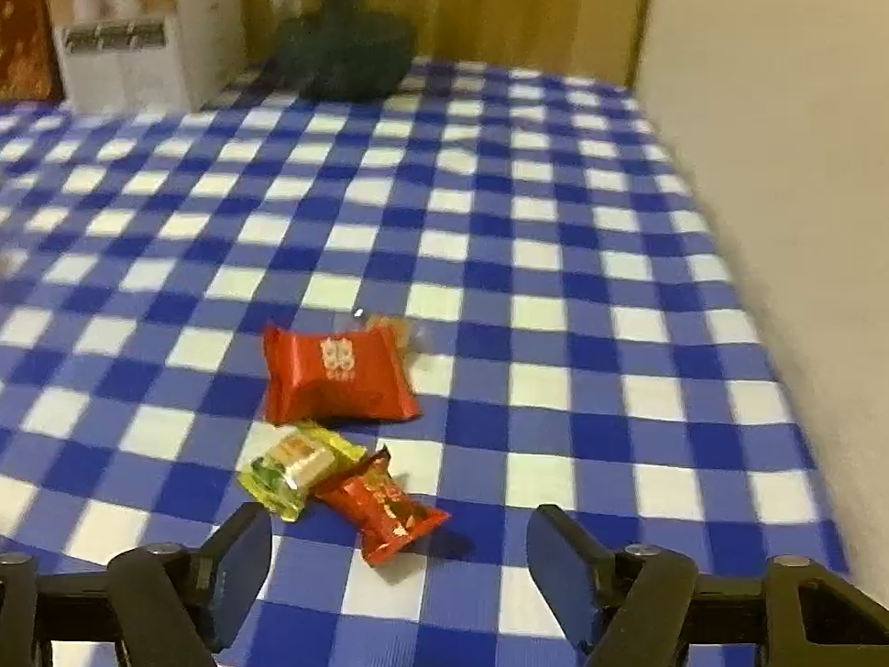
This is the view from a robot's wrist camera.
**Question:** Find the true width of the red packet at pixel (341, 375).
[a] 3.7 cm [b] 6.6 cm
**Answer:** [a]

